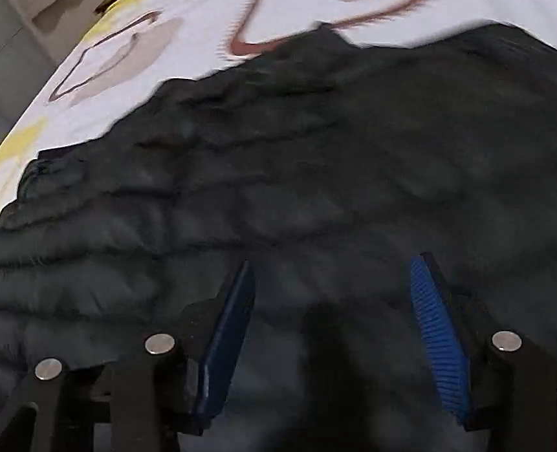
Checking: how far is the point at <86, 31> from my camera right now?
204.8 cm

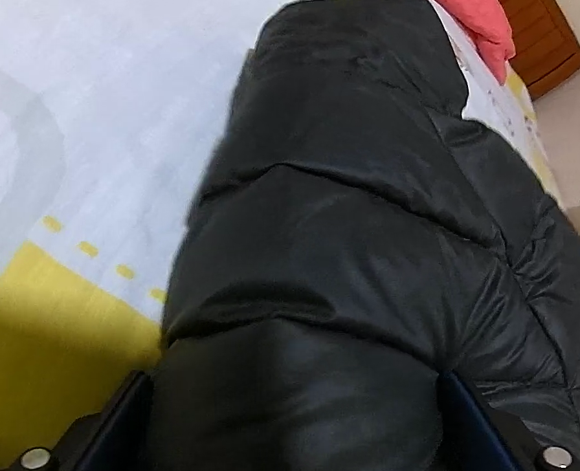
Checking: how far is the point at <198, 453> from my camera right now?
8.1 cm

